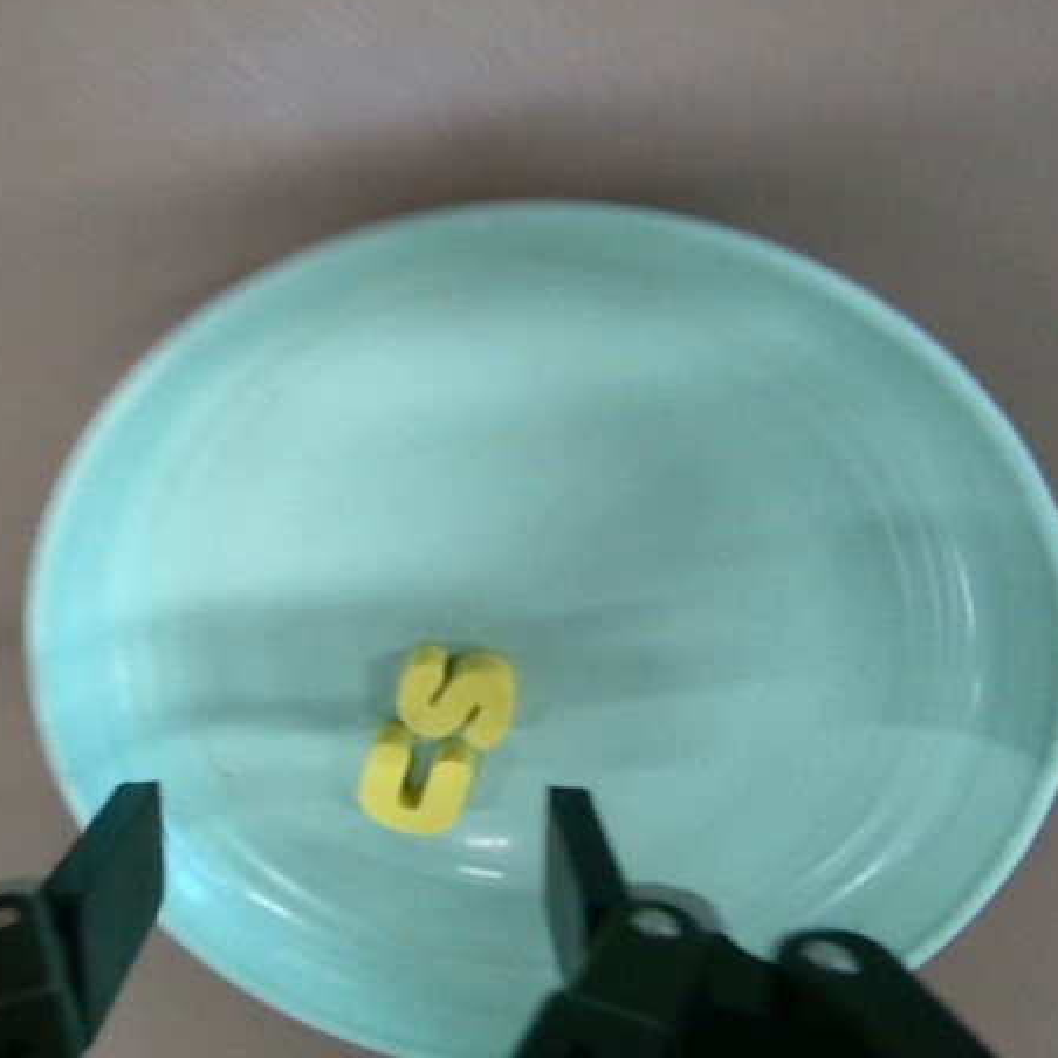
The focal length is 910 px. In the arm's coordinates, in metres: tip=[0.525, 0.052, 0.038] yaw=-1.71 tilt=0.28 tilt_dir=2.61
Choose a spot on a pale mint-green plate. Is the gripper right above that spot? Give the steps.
Pale mint-green plate: pixel (789, 473)
Going straight down, the gripper lands at: (390, 698)
Gap right in the picture ≈ 0.078 m
Gap up in the picture ≈ 0.056 m
Picture right, in the arm's axes = (cos(yaw), sin(yaw)) = (cos(-1.71), sin(-1.71)) = (-0.139, -0.990)
Picture up, in the arm's axes = (-sin(yaw), cos(yaw)) = (0.990, -0.139)
Move = gap right · picture right + gap up · picture up = 0.078 · (-0.139, -0.990) + 0.056 · (0.990, -0.139) = (0.045, -0.085) m
Goal = tip + move = (0.525, 0.052) + (0.045, -0.085) = (0.570, -0.033) m
Distance to move = √(0.045² + (-0.085)²) = 0.096 m
Lined up (within 0.02 m)? 0.096 ≥ 0.02, so no
